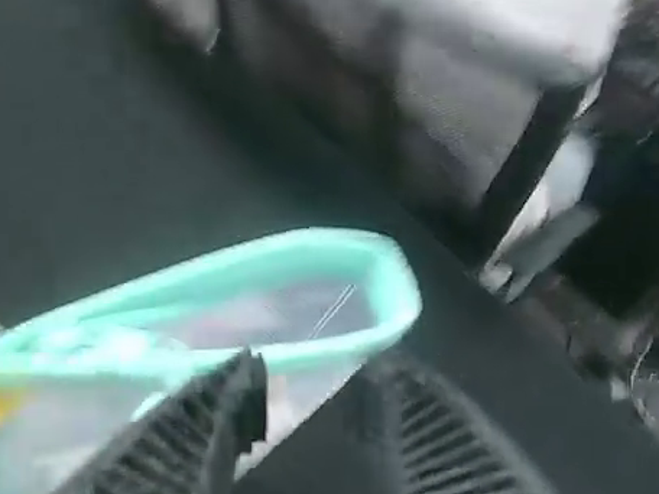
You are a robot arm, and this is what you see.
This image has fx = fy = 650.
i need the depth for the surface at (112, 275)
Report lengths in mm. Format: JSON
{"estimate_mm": 430}
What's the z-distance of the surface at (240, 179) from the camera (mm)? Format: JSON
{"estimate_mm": 540}
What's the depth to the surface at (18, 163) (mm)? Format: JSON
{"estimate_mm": 475}
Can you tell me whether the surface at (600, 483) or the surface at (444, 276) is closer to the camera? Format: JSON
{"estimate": "surface at (600, 483)"}
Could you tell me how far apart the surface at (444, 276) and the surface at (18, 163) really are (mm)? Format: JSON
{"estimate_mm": 333}
